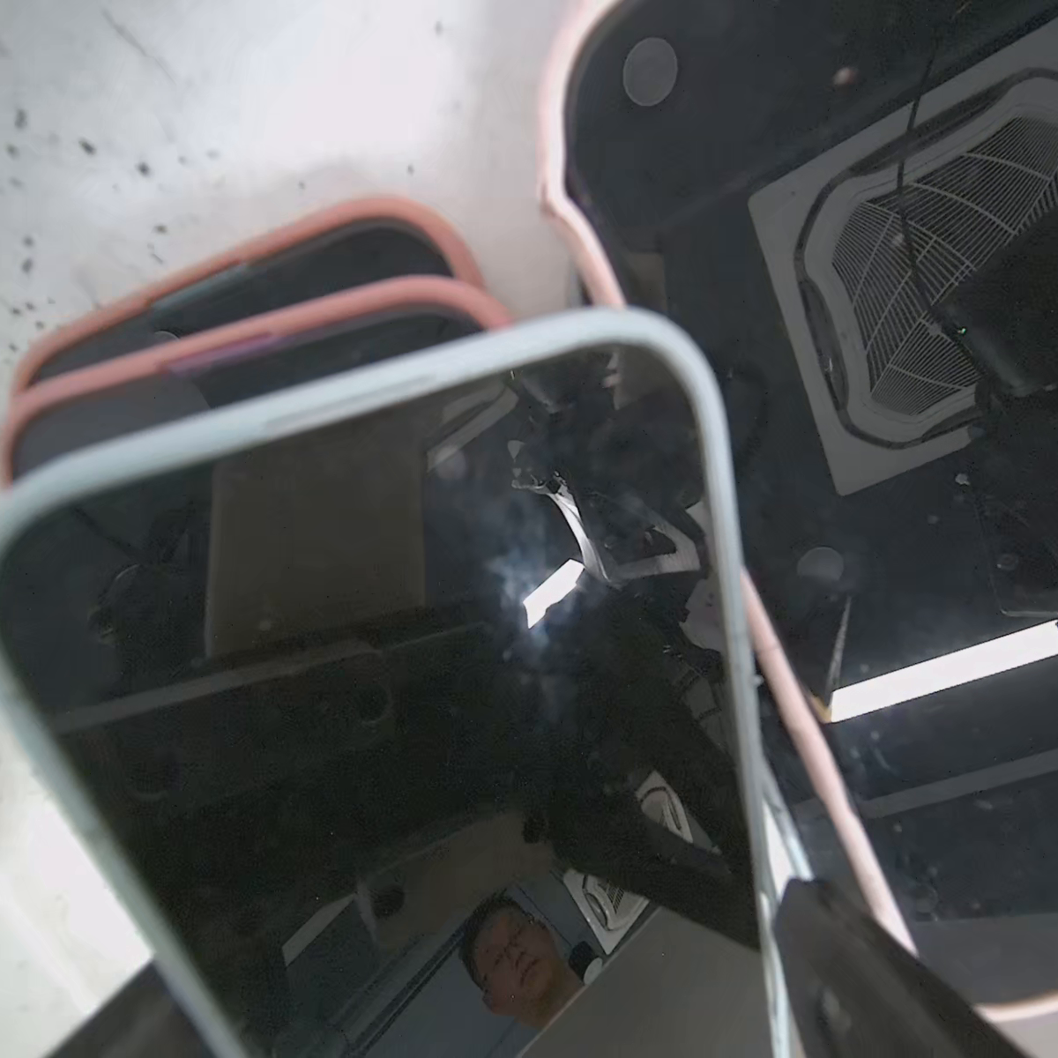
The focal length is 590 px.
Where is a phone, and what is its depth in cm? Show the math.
Pixel: (366, 240)
Edge pixels: (74, 322), (457, 234)
Span in pixels = √((457 − 74)² + (322 − 234)²) = 393 px
Actual span ≈ 5.9 cm
Depth = focal length × actual span / span in pixels = 590 × 5.9 / 393 = 8.9 cm
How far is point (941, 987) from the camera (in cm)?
6.8
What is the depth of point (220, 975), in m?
0.066
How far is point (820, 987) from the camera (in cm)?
7.8
